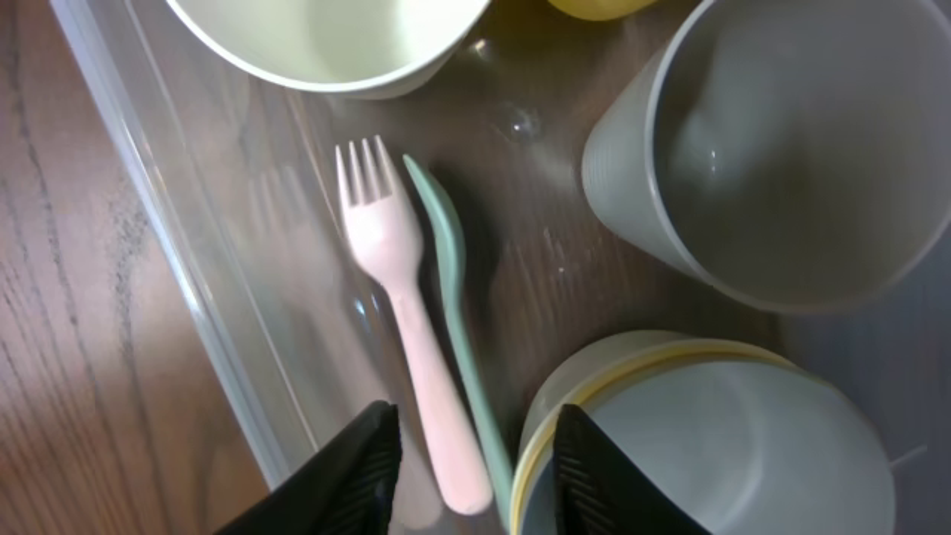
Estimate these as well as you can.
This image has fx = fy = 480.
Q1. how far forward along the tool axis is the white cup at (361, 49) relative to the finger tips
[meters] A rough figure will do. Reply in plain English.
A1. For the fingertips to be even with the white cup at (361, 49), the arm must advance 0.12 meters.

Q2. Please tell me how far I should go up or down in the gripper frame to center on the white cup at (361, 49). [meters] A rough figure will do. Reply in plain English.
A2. For the arm to point straight at the white cup at (361, 49), its up/down shift in the end effector's frame is 0.07 meters up.

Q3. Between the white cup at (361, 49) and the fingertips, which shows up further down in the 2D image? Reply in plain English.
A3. The fingertips are further down in the 2D image.

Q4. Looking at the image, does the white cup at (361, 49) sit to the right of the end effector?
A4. No.

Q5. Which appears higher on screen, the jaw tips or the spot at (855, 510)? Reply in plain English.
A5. The jaw tips are higher in the image.

